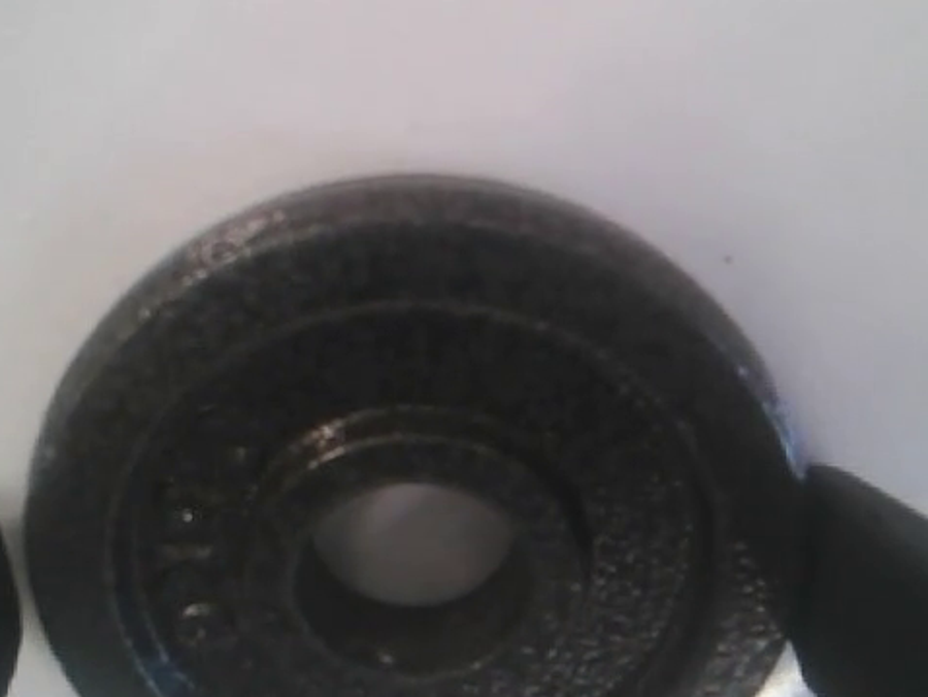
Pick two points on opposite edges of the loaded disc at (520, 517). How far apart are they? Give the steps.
Actual size ≈ 8.4 cm
Endpoints: (28, 517), (795, 517)
Size in pixels = 795 - 28 = 767 px
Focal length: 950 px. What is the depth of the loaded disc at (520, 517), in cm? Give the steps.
Distance = focal length × actual size / size in pixels = 950 × 8.4 / 767 = 10.4 cm
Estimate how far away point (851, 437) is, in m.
0.122
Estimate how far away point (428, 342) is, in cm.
9.8
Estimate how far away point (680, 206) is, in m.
0.112
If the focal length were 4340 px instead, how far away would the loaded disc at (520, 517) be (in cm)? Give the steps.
Distance = focal length × actual size / size in pixels = 4340 × 8.4 / 767 = 47.5 cm
